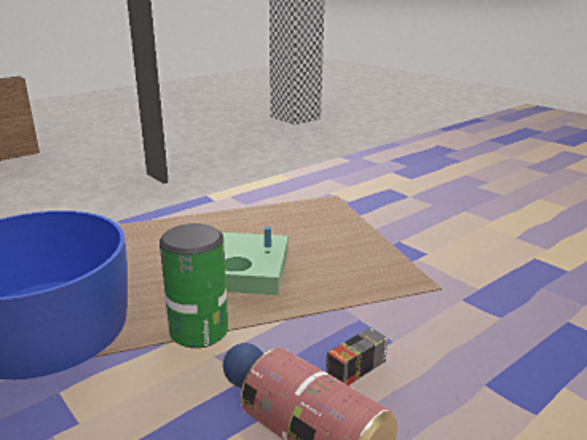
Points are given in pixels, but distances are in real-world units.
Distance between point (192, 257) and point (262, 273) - 160 millimeters
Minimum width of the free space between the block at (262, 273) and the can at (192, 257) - 52 millimeters
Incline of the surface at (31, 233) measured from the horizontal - 87°
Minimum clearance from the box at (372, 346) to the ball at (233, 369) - 59 millimeters
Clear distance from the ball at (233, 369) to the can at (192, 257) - 43 millimeters
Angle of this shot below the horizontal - 25°
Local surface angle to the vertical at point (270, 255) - 90°
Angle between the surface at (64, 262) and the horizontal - 82°
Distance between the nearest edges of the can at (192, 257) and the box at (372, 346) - 121 millimeters
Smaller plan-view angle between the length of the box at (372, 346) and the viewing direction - 48°
